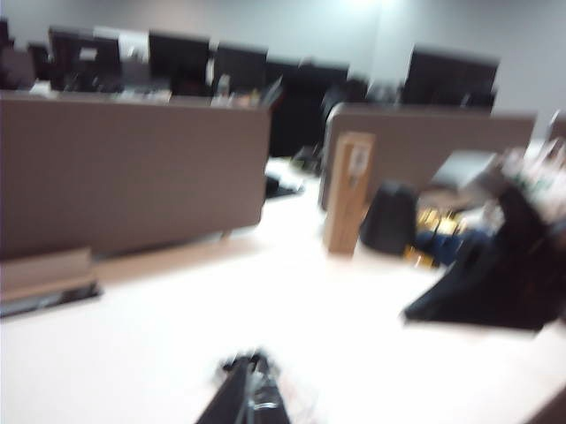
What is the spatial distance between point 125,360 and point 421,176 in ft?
3.396

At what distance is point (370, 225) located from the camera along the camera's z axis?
1.031 metres

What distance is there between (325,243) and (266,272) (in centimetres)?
20.1

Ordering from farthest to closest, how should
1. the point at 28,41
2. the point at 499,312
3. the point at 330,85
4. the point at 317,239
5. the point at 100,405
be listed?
the point at 28,41, the point at 330,85, the point at 317,239, the point at 100,405, the point at 499,312

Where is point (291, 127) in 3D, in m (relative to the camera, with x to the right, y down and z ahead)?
(0.005, -0.510, 2.388)

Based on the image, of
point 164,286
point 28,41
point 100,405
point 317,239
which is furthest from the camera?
point 28,41

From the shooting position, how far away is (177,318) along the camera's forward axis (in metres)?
0.690

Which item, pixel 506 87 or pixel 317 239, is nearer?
pixel 317 239

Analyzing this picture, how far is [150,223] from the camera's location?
0.865 m

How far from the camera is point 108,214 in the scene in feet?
2.637

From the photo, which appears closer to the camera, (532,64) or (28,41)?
(28,41)

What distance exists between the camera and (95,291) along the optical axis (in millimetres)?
739

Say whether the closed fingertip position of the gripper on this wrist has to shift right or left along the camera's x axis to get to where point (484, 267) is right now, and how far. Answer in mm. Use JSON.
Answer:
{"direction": "right", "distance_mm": 153}

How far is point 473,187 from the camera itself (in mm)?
276

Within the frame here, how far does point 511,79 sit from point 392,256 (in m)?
4.575

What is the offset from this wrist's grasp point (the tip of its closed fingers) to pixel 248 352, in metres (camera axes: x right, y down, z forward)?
(-0.056, 0.175, 0.519)

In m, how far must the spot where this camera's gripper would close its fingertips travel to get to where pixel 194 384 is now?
0.514

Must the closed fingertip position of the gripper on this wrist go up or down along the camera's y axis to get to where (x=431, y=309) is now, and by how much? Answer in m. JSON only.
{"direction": "down", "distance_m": 0.034}

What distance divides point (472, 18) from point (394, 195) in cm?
499.0

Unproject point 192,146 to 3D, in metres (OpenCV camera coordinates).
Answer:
(-0.209, -0.143, 0.855)

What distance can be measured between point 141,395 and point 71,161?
43.4 cm

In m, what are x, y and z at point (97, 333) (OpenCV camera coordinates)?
(-0.302, 0.189, 0.633)

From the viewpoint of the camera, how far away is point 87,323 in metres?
0.655

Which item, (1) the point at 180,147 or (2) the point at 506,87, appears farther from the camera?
(2) the point at 506,87

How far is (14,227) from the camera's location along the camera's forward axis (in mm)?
713

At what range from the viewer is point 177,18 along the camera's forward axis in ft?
15.350

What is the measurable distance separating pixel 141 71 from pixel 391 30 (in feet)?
12.128
